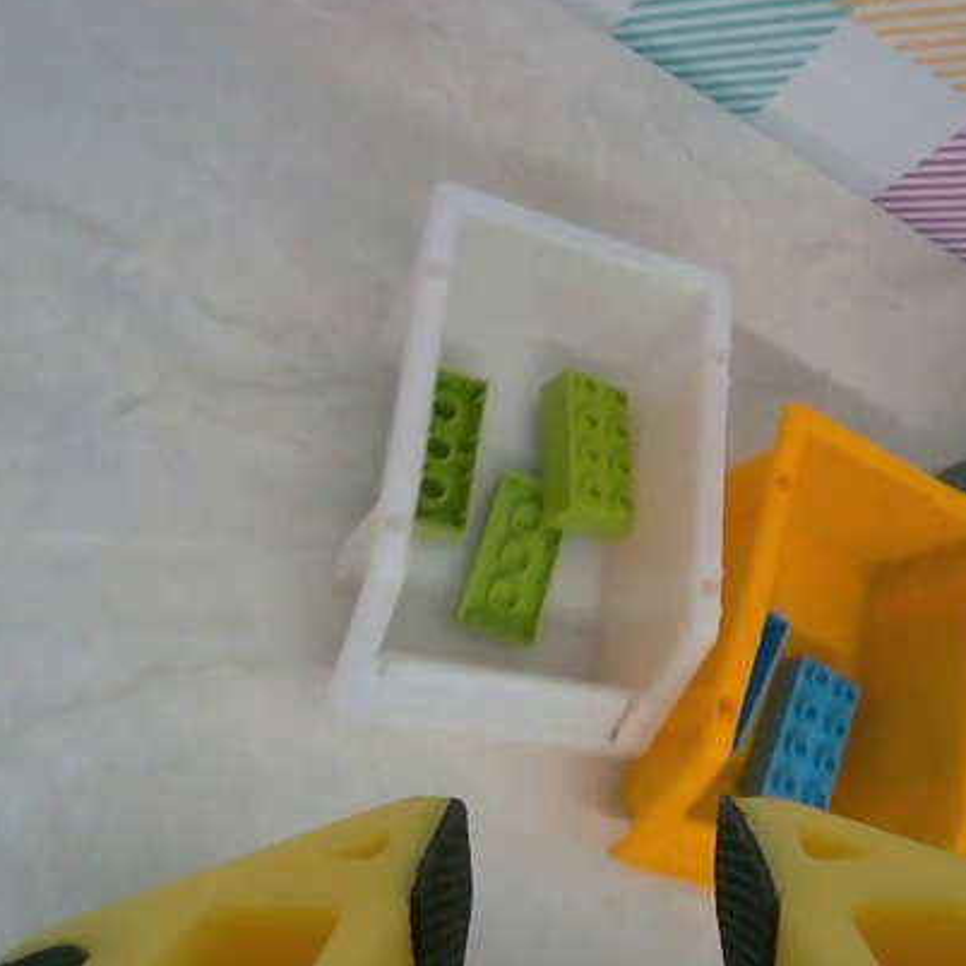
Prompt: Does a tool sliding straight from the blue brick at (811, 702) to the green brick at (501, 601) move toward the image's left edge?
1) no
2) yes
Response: 2

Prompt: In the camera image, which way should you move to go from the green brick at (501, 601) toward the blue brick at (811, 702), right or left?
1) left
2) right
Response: 2

